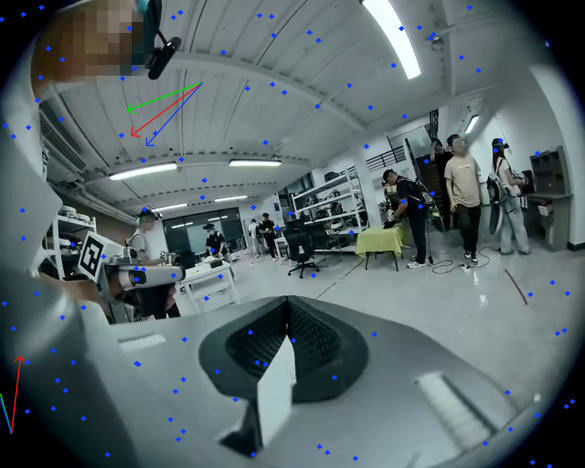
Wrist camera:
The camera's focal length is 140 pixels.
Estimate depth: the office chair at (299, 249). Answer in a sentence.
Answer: The office chair at (299, 249) sits about 2.66 m away.
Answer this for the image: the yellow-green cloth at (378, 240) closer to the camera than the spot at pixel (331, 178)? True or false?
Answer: True.
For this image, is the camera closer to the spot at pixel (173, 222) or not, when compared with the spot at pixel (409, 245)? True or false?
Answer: False.
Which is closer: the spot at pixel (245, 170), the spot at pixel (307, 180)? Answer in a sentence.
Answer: It looks like the spot at pixel (245, 170) is nearer.
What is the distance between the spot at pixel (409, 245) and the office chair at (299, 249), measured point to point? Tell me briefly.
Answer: approx 2.39 m
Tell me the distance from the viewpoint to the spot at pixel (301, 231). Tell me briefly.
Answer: About 2.75 m from the camera.
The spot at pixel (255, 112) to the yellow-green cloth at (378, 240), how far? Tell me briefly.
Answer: About 2.76 m.
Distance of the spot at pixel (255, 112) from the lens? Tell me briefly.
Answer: Approximately 1.75 m.
